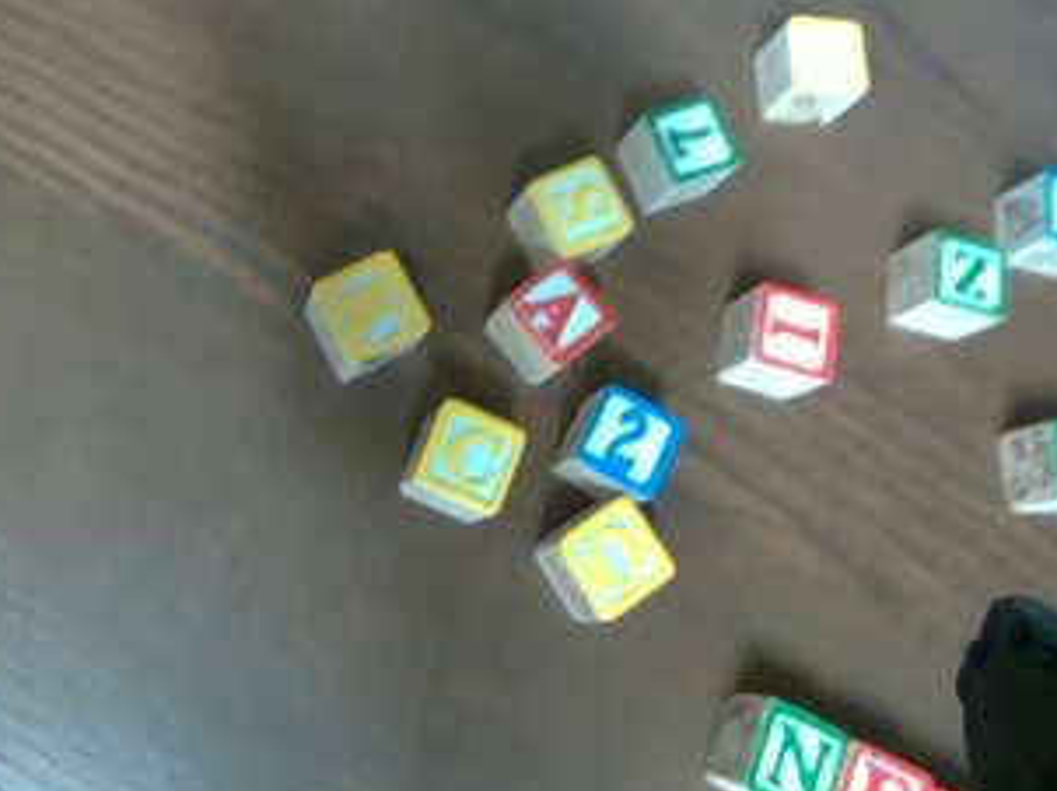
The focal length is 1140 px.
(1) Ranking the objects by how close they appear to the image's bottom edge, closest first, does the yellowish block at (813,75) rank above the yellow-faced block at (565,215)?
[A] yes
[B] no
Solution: B
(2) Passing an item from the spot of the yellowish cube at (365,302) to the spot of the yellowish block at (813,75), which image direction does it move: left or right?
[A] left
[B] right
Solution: B
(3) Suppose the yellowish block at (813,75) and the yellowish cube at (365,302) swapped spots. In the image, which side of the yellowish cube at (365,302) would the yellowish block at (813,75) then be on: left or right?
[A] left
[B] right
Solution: A
